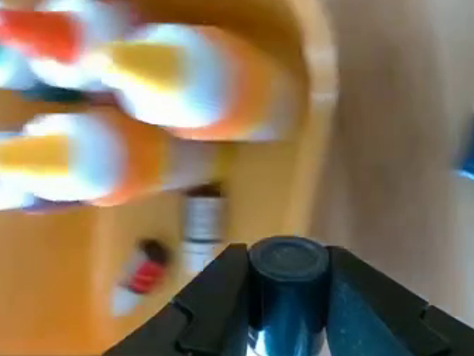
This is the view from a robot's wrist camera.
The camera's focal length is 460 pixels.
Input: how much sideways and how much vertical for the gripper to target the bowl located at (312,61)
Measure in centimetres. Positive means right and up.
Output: [+0.7, +4.5]
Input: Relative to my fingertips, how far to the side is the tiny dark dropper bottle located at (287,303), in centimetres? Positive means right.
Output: -0.3
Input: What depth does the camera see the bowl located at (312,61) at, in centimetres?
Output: 13.0
